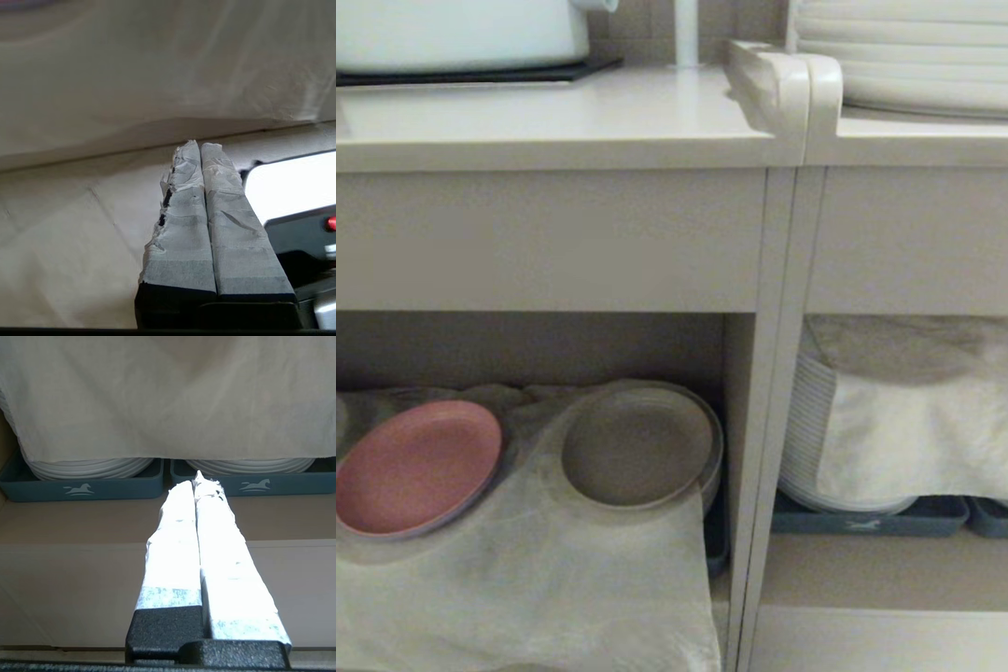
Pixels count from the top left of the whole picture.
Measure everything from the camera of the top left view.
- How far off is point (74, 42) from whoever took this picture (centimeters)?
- Close to 26.2 cm.
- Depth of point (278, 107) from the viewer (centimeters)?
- Around 45.4 cm.
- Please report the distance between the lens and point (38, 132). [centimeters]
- That's 39.0 cm.
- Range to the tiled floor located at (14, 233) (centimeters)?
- Its depth is about 66.7 cm.
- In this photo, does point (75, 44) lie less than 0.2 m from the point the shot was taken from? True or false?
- False
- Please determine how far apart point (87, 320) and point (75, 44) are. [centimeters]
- It comes to 59.4 cm.
